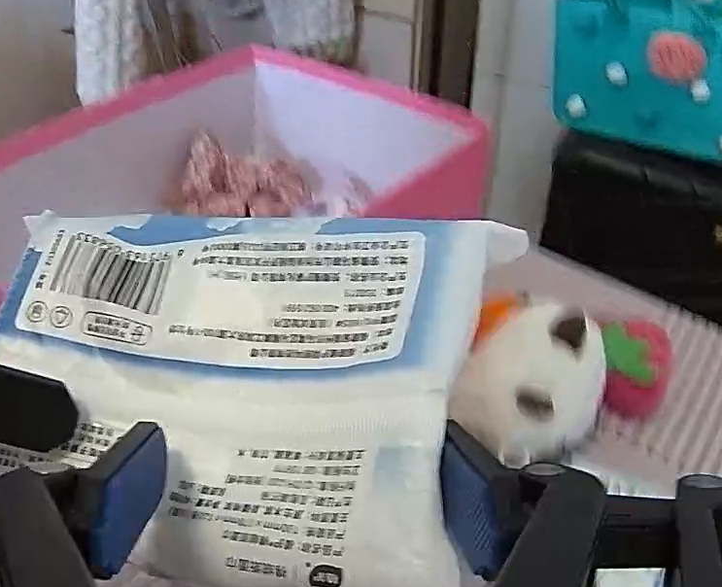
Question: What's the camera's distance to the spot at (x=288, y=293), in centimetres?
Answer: 16.8 centimetres

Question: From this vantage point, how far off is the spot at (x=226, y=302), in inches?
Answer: 6.7 inches

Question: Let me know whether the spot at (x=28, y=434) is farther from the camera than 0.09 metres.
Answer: Yes

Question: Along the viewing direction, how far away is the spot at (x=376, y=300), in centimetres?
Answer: 16.1 centimetres

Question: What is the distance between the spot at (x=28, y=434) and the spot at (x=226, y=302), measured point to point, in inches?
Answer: 2.2 inches

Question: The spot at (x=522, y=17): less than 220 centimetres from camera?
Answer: Yes

